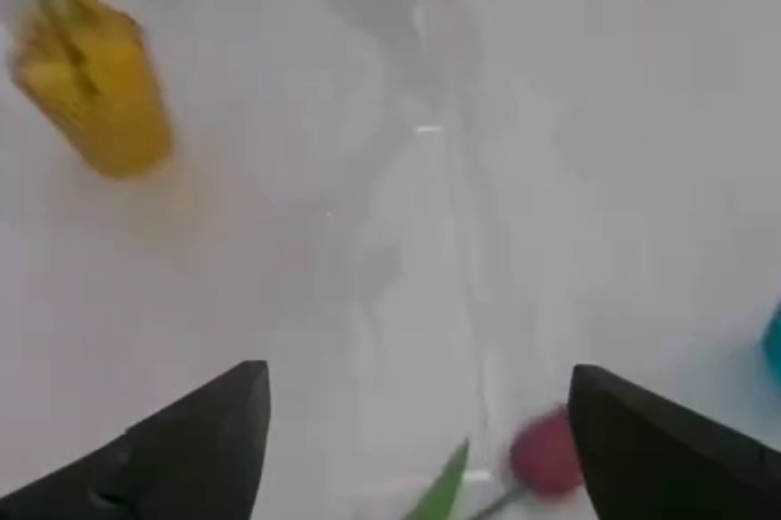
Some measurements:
> Gripper needs to go left or right to reach the tulip stem? Tell me briefly.
To reach the tulip stem, the hand has to go right.
> After a 4 inches push forward along its pointing axis, is the end effector still shy of the tulip stem?
yes
